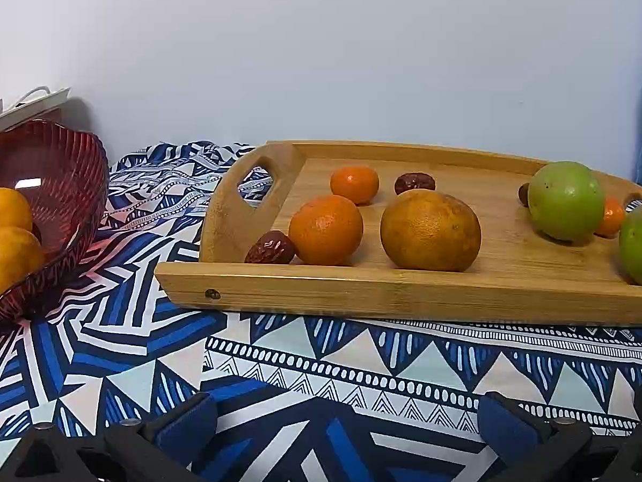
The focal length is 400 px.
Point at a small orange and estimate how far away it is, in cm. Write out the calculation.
Pixel: (326, 230)
Edges: (295, 247), (360, 214)
Size in the image = √((360 − 295)² + (247 − 214)²) = 73 px
True size ≈ 3.8 cm
Distance = focal length × true size / size in the image = 400 × 3.8 / 73 = 20.8 cm
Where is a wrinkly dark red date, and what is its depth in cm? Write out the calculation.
Pixel: (272, 247)
Edges: (252, 246), (295, 247)
Size in the image = √((295 − 252)² + (247 − 246)²) = 43 px
True size ≈ 2.1 cm
Distance = focal length × true size / size in the image = 400 × 2.1 / 43 = 19.5 cm
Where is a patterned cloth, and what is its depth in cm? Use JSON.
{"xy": [335, 412], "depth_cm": 15.5}
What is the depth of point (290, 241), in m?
0.201
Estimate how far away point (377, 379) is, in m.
0.168
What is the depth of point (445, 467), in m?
0.135
